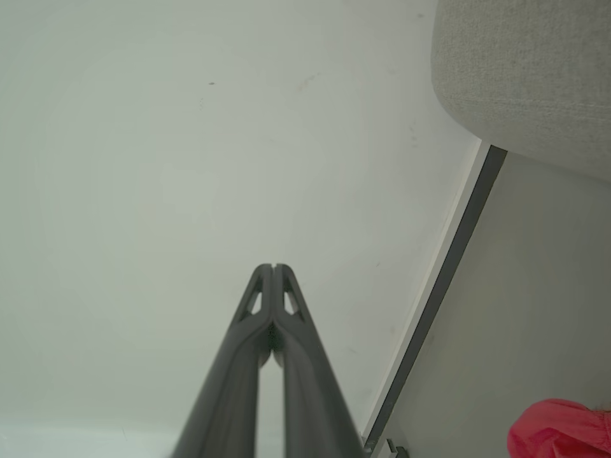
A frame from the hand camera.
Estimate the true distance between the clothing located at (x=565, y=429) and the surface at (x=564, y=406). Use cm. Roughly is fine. 4 centimetres
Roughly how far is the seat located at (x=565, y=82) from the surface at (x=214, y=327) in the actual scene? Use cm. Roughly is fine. 75 centimetres
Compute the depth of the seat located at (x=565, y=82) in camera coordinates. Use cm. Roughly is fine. 20 centimetres
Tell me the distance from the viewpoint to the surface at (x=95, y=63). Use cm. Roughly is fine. 51 centimetres
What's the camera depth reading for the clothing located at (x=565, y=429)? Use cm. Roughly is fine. 31 centimetres
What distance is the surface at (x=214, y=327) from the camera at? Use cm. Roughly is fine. 75 centimetres
